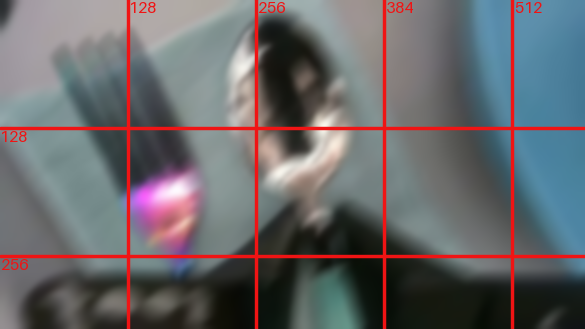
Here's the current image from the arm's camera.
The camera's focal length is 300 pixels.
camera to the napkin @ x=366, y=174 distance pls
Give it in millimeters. 107
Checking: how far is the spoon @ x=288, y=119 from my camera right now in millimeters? 99
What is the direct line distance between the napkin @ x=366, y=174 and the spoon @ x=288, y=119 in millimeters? 35
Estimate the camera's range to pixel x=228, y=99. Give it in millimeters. 103
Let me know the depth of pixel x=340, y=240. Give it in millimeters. 98
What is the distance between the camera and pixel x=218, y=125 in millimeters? 103
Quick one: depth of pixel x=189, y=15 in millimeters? 109
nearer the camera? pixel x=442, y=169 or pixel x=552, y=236 pixel x=552, y=236
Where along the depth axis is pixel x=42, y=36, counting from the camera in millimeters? 104
